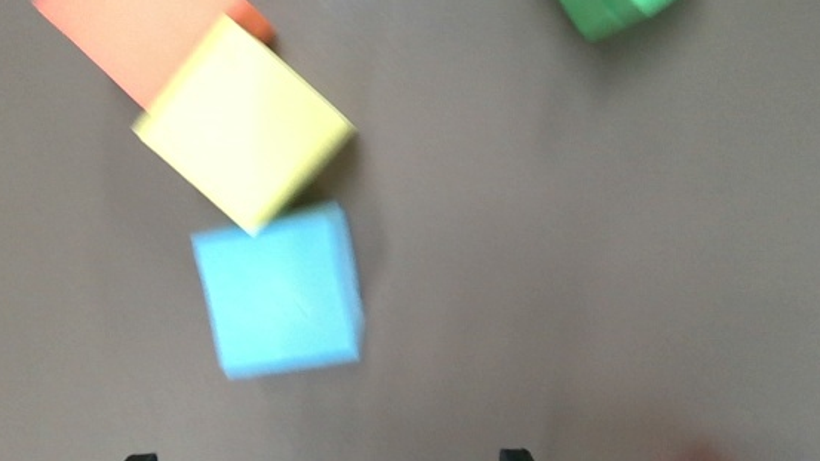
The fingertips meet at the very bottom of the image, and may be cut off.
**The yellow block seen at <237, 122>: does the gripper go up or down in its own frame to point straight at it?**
You'd move up.

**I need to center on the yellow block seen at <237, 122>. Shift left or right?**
Easy: left.

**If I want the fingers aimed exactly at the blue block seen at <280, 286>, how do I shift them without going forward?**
Translate 0.025 m left and 0.036 m up.

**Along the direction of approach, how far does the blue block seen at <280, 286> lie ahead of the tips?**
0.082 m or so.

